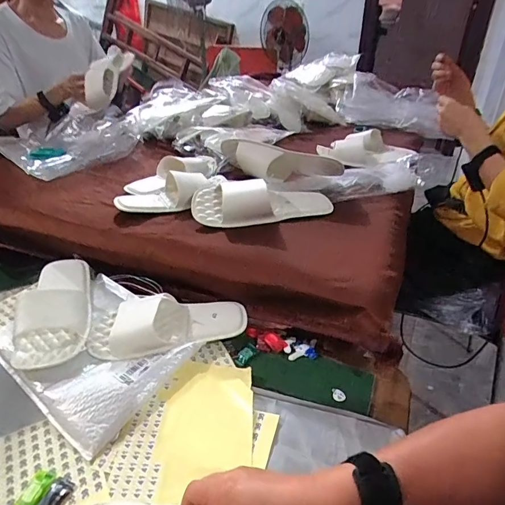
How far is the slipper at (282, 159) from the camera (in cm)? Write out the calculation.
Opposite edges: (220, 146), (343, 173)
Actual span across the view ≈ 27.6 cm
Span in the image = √((343 - 220)² + (173 - 146)²) = 126 px
Focal length ≈ 390 px
Depth = focal length · actual span / span in the image = 390 · 27.6 / 126 = 85.4 cm
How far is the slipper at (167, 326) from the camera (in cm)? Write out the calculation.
Opposite edges: (87, 340), (244, 307)
Actual span across the view ≈ 24.5 cm
Span in the image = √((244 - 87)² + (340 - 307)²) = 160 px
Depth = focal length · actual span / span in the image = 390 · 24.5 / 160 = 59.7 cm
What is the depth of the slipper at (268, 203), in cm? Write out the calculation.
Opposite edges: (191, 209), (328, 198)
Actual span across the view ≈ 26.9 cm
Span in the image = √((328 - 191)² + (209 - 198)²) = 137 px
Depth = focal length · actual span / span in the image = 390 · 26.9 / 137 = 76.6 cm
